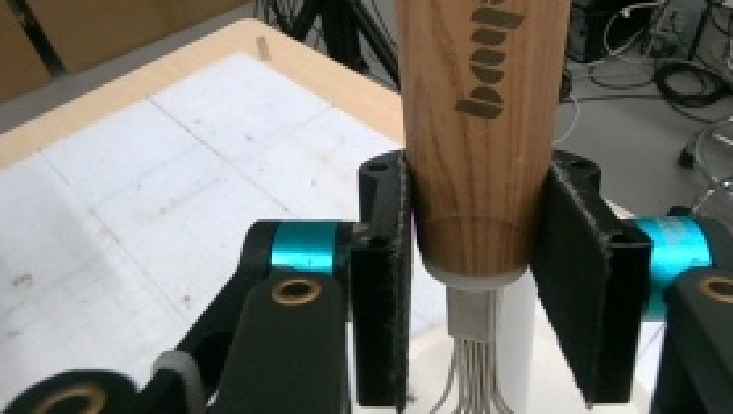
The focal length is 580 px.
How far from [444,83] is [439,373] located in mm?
341

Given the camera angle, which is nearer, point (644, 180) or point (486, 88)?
point (486, 88)

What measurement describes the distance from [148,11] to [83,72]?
1.012ft

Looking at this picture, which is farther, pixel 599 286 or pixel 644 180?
pixel 644 180

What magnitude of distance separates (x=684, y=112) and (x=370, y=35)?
3.047 ft

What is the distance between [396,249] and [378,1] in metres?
2.320

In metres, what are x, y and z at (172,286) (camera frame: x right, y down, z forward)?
(-0.160, 0.065, 0.496)

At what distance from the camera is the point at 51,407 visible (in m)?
0.056

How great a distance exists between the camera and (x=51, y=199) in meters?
0.594

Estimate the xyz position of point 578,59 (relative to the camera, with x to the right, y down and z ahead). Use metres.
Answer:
(0.682, -0.473, 1.763)

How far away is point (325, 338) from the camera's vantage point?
62mm

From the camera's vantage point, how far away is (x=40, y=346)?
47.3 centimetres

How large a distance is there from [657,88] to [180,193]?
1543mm

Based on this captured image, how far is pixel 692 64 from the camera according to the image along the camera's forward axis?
1.626 metres

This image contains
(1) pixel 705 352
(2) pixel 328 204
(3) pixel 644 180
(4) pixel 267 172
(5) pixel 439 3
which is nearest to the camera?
(1) pixel 705 352

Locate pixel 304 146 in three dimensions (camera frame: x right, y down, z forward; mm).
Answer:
(-63, -63, 600)

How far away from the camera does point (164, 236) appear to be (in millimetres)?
539

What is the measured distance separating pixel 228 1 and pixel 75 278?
6.433 ft

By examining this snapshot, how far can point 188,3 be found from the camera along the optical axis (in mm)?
2148

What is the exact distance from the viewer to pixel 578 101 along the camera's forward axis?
166.3 cm

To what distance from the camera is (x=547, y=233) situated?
93mm

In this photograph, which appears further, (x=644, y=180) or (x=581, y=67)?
(x=581, y=67)

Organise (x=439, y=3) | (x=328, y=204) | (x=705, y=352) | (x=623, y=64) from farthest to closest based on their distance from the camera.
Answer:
(x=623, y=64), (x=328, y=204), (x=439, y=3), (x=705, y=352)
